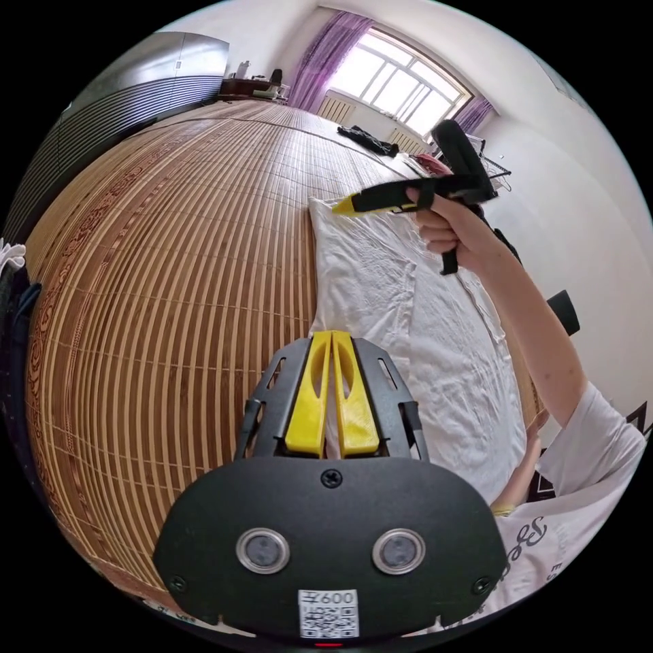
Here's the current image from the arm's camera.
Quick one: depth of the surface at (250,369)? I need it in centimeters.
18.9 centimeters.
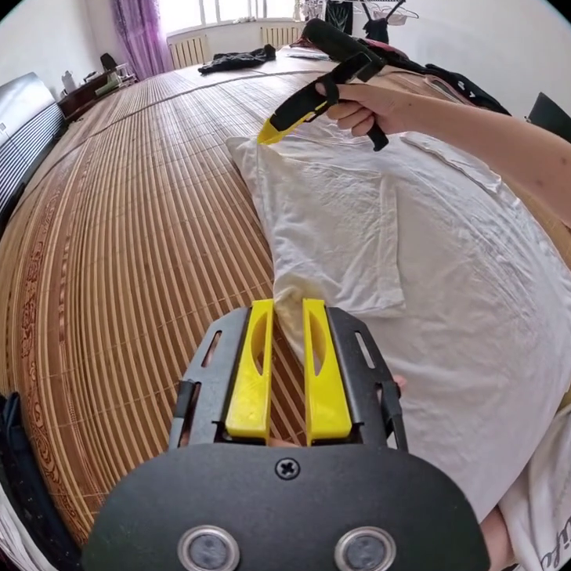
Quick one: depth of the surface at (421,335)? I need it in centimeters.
23.3 centimeters.
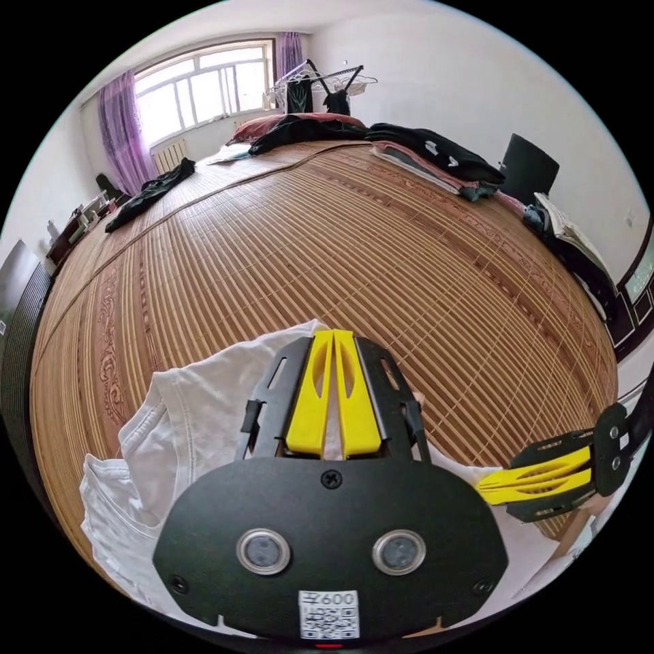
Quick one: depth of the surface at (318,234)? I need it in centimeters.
28.2 centimeters.
